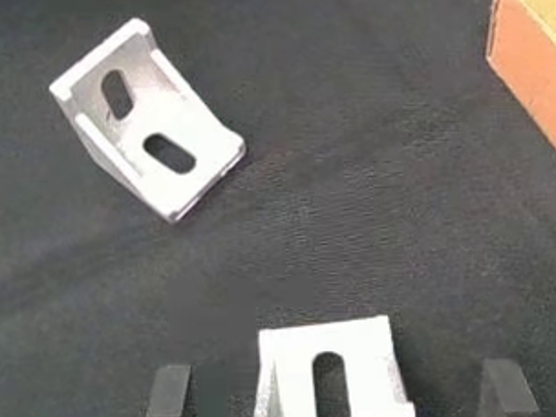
**Question:** Guess how far the spot at (481, 121) is from the lens.
**Answer:** Roughly 233 mm.

**Question:** Guess how far the spot at (527, 61) is from the lens.
**Answer:** Roughly 217 mm.

**Question:** Guess how far the spot at (377, 114) is from the lens.
**Answer:** Roughly 239 mm.

**Question:** Guess how far the spot at (85, 132) is from the lens.
**Answer:** Roughly 214 mm.

